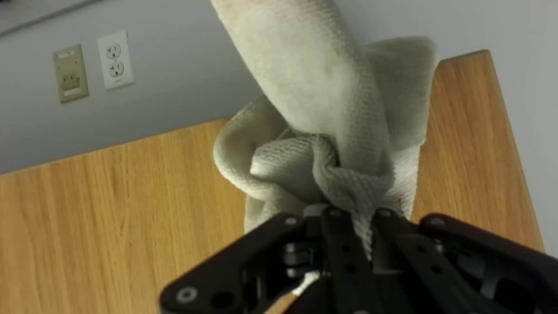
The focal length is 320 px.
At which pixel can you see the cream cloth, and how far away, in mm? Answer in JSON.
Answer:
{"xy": [305, 65], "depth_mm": 148}

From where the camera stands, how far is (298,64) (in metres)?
0.149

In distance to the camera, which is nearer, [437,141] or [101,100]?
[437,141]

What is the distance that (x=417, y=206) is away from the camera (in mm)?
195

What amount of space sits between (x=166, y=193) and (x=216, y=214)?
0.133 feet

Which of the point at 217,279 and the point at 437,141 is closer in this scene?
the point at 217,279

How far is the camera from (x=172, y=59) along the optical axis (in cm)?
65.4

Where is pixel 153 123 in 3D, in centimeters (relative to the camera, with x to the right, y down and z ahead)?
(-25.8, -7.1, 65.3)

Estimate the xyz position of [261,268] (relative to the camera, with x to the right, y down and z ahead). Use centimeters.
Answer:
(-0.6, 3.5, 10.1)

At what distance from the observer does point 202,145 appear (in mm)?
224

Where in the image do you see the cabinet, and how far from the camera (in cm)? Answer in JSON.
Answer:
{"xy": [108, 217], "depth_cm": 23.7}

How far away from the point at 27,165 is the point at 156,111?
1.086 ft

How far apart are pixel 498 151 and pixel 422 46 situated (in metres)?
0.084

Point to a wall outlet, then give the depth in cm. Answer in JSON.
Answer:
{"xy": [115, 60], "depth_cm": 67.9}

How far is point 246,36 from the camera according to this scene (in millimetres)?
151

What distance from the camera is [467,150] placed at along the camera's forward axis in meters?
0.189

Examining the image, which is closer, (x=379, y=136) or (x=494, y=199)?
(x=379, y=136)

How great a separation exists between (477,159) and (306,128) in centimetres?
10.7

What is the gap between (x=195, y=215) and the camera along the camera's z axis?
0.729 ft

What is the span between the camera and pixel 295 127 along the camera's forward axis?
0.162m
